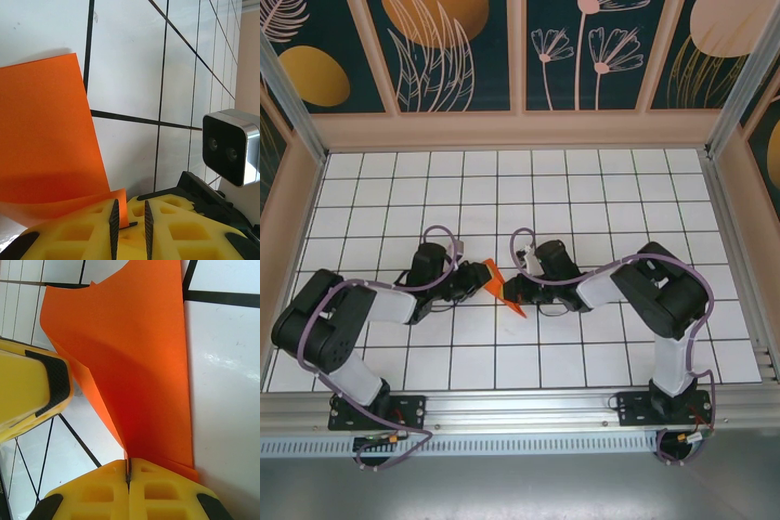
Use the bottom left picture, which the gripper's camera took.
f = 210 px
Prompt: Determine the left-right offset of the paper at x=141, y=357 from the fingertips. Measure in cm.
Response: right 0.6 cm

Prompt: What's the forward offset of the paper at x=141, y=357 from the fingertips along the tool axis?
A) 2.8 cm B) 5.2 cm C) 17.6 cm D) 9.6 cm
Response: A)

